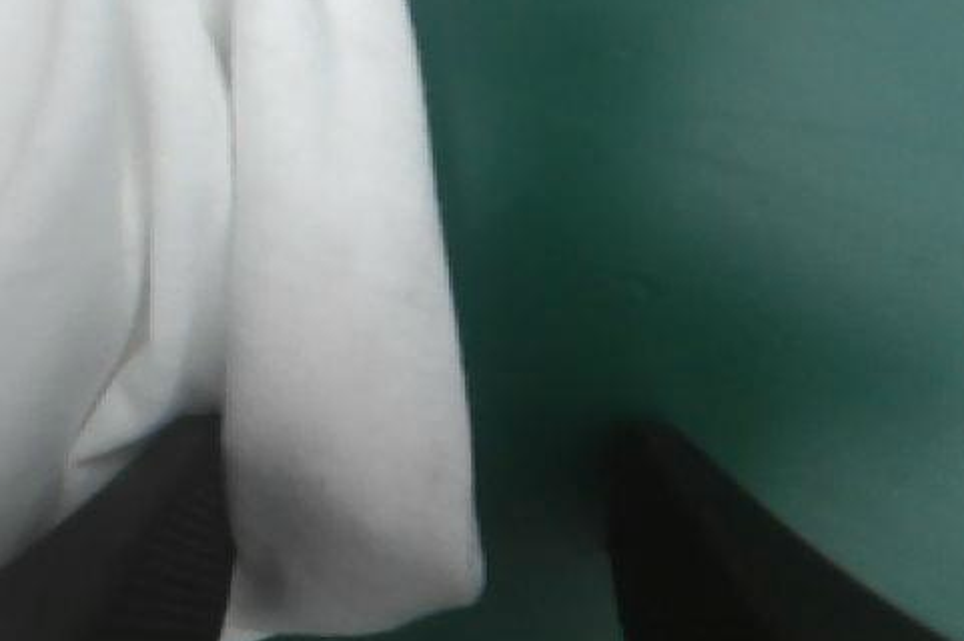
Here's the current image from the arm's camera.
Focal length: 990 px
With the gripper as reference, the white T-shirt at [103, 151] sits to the left.
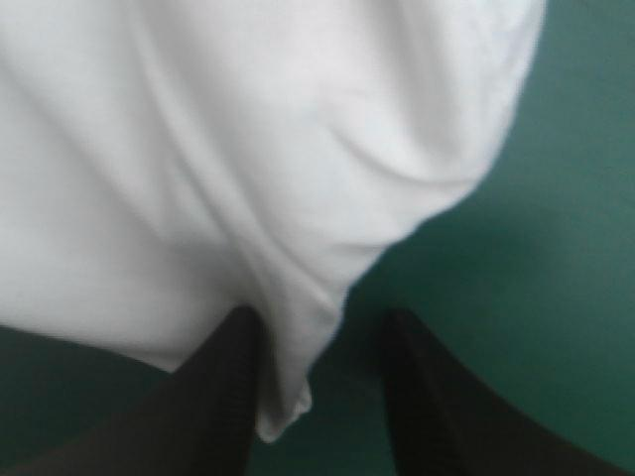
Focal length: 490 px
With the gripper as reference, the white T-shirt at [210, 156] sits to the left.
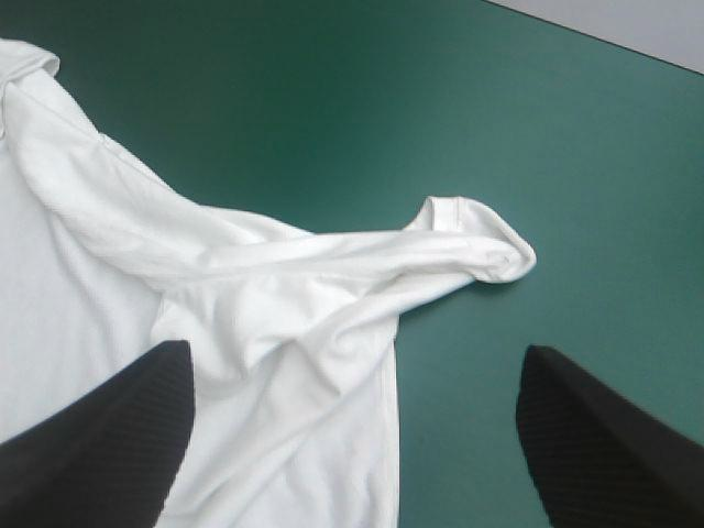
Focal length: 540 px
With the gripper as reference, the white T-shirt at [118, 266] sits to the left.
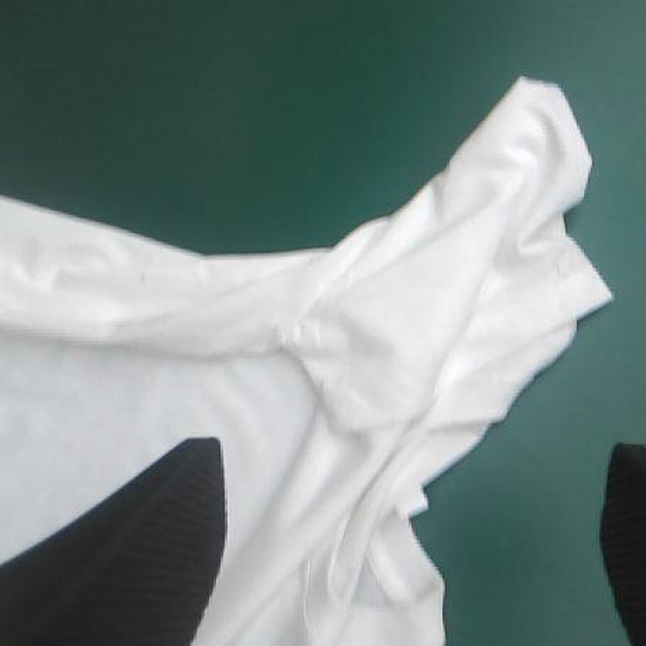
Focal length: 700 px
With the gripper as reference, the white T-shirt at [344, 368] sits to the left.
